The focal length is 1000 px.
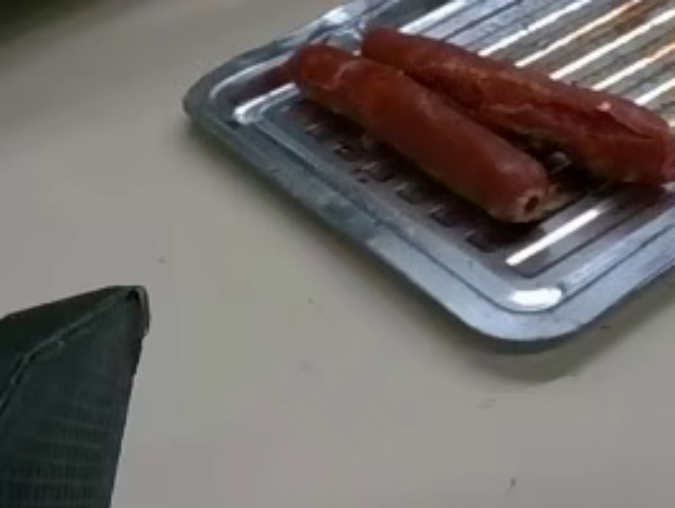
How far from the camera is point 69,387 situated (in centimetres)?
8.3

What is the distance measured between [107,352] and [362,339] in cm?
11.3

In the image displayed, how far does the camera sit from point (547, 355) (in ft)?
0.634

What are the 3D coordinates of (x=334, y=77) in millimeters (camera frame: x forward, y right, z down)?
(254, 0, -45)

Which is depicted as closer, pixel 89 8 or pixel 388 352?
pixel 388 352

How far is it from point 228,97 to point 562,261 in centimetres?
11.1

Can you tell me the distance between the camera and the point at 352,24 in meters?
0.296

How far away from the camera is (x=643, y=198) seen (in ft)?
0.720

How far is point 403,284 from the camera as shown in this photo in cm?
21.4

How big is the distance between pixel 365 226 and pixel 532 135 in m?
0.046

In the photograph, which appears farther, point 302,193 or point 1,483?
point 302,193

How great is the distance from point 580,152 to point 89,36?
0.183 metres

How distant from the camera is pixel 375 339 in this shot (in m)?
0.202

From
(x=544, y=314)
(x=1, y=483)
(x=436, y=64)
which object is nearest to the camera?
(x=1, y=483)

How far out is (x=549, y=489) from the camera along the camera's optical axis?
169 mm

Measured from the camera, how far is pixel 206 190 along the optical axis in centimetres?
25.2

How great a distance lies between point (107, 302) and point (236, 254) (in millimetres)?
134

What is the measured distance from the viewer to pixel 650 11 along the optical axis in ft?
0.944

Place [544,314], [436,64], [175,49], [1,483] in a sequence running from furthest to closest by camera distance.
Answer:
[175,49]
[436,64]
[544,314]
[1,483]

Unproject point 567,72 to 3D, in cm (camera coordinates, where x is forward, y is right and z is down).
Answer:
(26.9, 6.3, -5.0)

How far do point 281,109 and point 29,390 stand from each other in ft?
0.658

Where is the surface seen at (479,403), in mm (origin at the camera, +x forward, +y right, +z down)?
(186, 27, 28)
